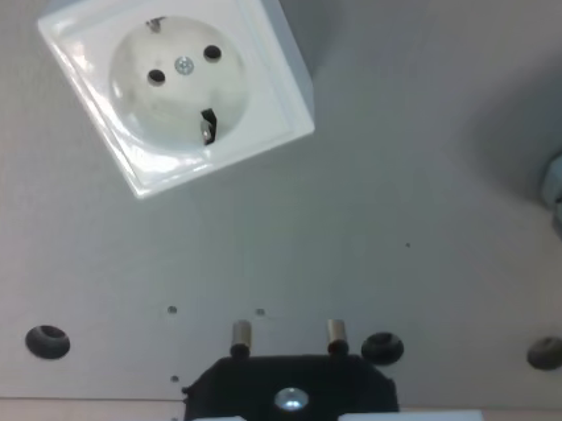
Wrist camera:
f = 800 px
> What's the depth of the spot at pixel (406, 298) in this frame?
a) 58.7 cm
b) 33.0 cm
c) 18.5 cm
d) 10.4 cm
b
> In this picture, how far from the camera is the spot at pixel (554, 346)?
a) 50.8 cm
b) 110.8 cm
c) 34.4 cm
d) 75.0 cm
c
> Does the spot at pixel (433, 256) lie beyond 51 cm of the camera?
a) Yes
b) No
b
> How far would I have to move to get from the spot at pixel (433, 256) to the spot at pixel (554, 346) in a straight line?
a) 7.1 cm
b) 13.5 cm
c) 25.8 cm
a
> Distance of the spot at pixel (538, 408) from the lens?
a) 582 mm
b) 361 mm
b
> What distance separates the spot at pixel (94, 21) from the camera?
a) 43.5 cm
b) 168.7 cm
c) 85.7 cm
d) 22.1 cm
d
